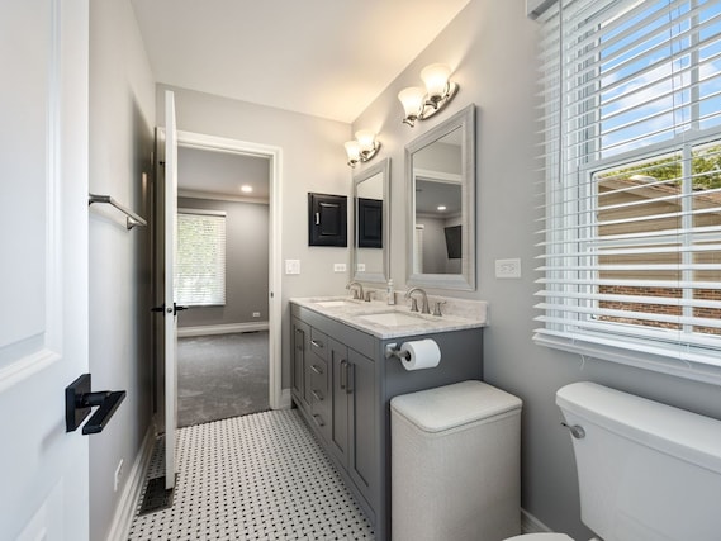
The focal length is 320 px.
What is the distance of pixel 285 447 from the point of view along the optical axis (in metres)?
2.11

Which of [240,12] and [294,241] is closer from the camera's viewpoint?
[240,12]

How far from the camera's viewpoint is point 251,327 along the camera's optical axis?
19.3ft

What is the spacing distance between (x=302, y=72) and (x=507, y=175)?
5.43 ft

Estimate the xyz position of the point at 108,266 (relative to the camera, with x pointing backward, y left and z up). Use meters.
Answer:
(-1.38, 1.06, 0.02)

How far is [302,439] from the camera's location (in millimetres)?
2225

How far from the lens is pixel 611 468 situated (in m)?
0.89

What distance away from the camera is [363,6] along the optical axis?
1.71 m

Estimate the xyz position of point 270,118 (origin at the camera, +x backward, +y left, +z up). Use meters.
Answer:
(-2.74, 0.76, 1.28)

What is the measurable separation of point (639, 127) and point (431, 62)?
131cm

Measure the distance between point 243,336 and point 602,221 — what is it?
5336 mm

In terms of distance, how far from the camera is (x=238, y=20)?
1.83 m

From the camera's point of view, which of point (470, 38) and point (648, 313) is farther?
point (470, 38)

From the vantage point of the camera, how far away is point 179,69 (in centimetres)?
225

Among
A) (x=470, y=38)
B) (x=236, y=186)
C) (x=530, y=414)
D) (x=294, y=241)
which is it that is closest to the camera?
(x=530, y=414)

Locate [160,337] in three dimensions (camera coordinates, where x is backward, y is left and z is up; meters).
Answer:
(-2.40, 1.47, -0.49)

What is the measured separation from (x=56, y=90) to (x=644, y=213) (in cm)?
154

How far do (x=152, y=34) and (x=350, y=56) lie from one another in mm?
1181

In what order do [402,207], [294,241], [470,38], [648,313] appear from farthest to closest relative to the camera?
[294,241] > [402,207] > [470,38] > [648,313]

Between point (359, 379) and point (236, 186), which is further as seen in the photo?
point (236, 186)

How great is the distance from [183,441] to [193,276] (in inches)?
149

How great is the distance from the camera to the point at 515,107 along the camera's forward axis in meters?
1.45

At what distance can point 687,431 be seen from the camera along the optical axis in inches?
31.3
